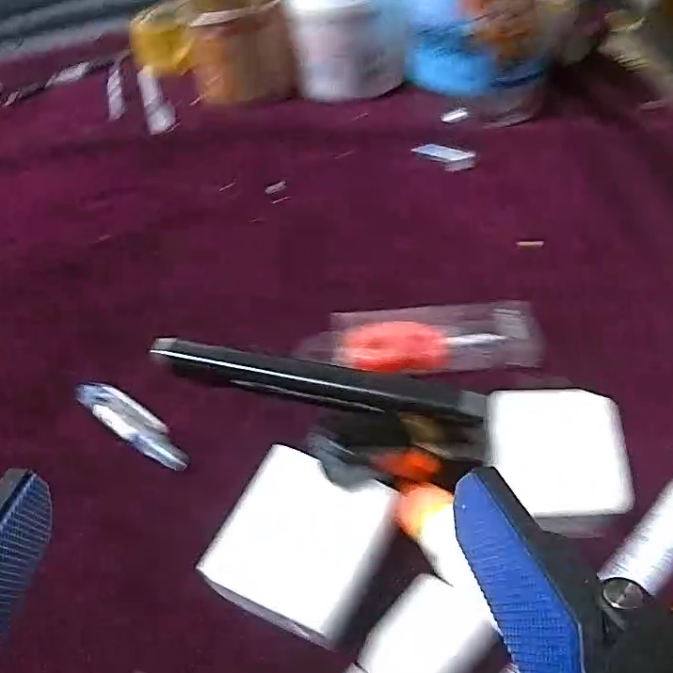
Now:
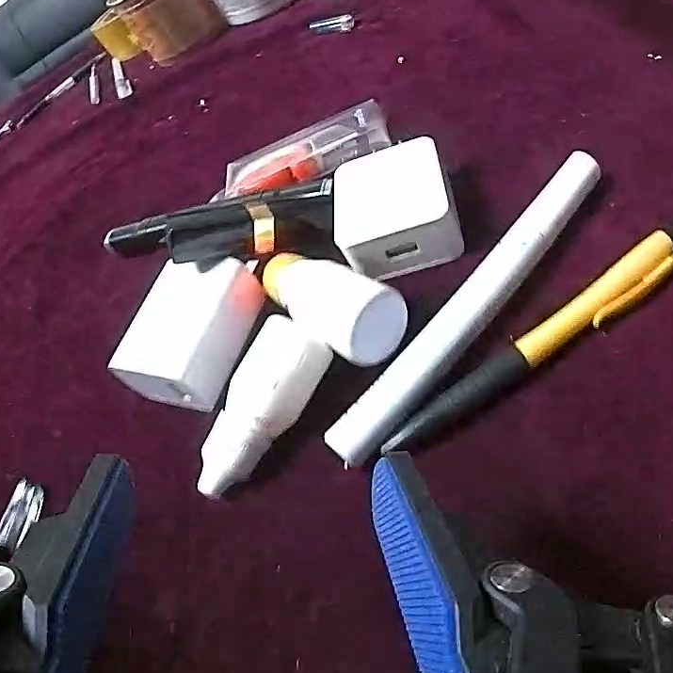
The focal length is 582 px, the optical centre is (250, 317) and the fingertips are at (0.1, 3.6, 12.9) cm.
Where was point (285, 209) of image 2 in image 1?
[444, 432]
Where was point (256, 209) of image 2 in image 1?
[412, 424]
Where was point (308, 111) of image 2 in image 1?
[411, 262]
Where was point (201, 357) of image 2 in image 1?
[340, 604]
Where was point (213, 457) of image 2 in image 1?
out of view
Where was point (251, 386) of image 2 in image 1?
[402, 657]
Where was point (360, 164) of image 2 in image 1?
[526, 400]
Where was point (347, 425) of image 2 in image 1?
out of view
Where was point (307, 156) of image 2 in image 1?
[440, 345]
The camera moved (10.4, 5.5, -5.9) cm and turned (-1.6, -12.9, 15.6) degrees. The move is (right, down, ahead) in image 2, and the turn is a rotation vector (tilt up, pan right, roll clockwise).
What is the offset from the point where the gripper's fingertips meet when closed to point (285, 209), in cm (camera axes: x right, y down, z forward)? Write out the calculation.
Same point in image 1: (444, 432)
Lens distortion: small
Without the rotation = (444, 432) rotated by (1.6, 12.9, -15.6) degrees = (627, 346)
Shift in x = 627 - 285 = 342 px
Pixels from centre = 627 - 250 = 377 px
Depth = (focal length × move right - pixels from centre × move ahead) / shift = (582 × 10.4 - 377 × (-5.9)) / 342 = (6052.8 - (-2224.3)) / 342 = 8277.1 / 342 = 24.2 cm
Right of the camera = (x - centre x) × depth / focal length = (285 - 250) × 24.2 / 582 = 1.5 cm
Down from the camera = (y - centre y) × depth / focal length = (209 - 317) × 24.2 / 582 = -4.5 cm
Offset = (right, down, depth) - fingertips = (1.5, -4.5, 24.2) - (0.1, 3.6, 12.9) = (1.4, -8.1, 11.3) cm
If I closed now, would that point be between the fingertips? no
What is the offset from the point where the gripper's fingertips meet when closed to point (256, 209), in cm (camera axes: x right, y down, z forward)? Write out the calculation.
Same point in image 1: (412, 424)
Lens distortion: small
Without the rotation = (412, 424) rotated by (1.6, 12.9, -15.6) degrees = (587, 346)
Shift in x = 587 - 256 = 331 px
Pixels from centre = 587 - 250 = 337 px
Depth = (focal length × move right - pixels from centre × move ahead) / shift = (582 × 10.4 - 337 × (-5.9)) / 331 = (6052.8 - (-1988.3)) / 331 = 8041.1 / 331 = 24.3 cm
Right of the camera = (x - centre x) × depth / focal length = (256 - 250) × 24.3 / 582 = 0.3 cm
Down from the camera = (y - centre y) × depth / focal length = (209 - 317) × 24.3 / 582 = -4.5 cm
Offset = (right, down, depth) - fingertips = (0.3, -4.5, 24.3) - (0.1, 3.6, 12.9) = (0.2, -8.1, 11.4) cm
If I closed now, would that point be between the fingertips? no
